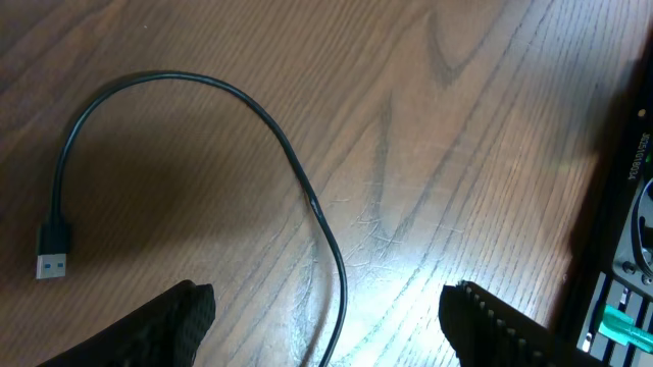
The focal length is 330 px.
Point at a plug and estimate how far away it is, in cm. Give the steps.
Location: (53, 244)
Opposite edges: (52, 276), (54, 217)
Size in the image = √((54 - 52)² + (276 - 217)²) = 59 px
Real size ≈ 3.3 cm
Depth = focal length · real size / size in the image = 330 · 3.3 / 59 = 18.5 cm
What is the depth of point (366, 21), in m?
0.248
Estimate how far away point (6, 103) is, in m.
0.189
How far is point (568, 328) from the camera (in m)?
0.252
